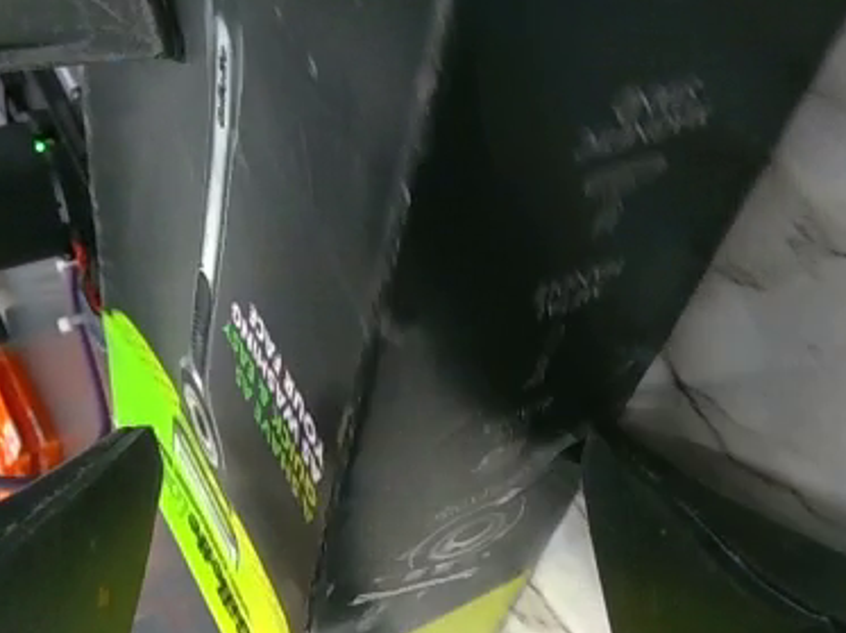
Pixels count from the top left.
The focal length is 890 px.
Q1. Is the box at (506, 35) left or right of the robot hand? Reply in plain English.
A1. Pretty sure it's right.

Q2. What distance is the box at (506, 35) from the camera at in millimetres? Roughly is fine. Reply in plain English.
A2. Close to 71 mm.

